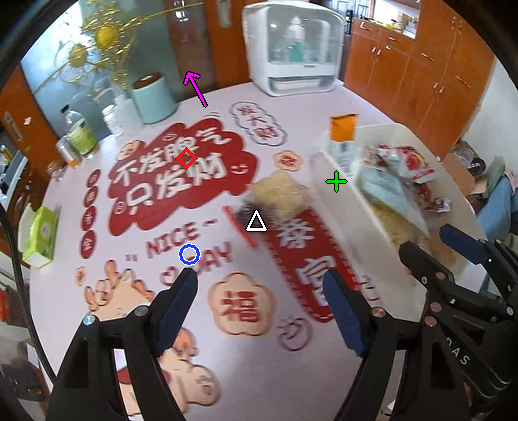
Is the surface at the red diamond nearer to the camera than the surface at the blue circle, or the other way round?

The surface at the blue circle.

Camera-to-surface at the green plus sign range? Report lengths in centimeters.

Approx. 25.2cm.

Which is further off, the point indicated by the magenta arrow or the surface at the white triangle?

The point indicated by the magenta arrow.

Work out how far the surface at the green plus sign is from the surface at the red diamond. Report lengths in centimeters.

Approx. 29.6cm.

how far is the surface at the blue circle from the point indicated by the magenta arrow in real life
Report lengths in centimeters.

Approx. 58.7cm.

